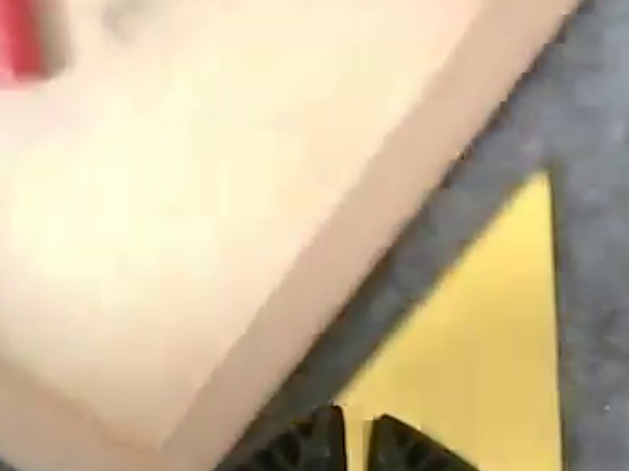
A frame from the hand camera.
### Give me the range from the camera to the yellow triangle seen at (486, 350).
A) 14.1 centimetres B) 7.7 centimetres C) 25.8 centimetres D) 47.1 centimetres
A)

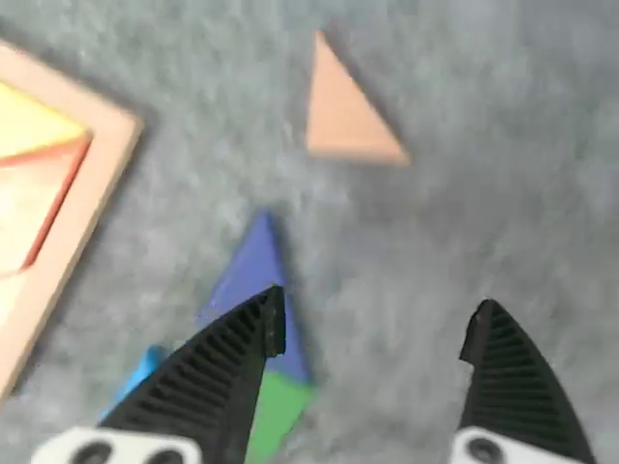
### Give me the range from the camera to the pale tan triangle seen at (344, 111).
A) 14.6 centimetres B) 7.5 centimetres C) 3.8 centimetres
A)

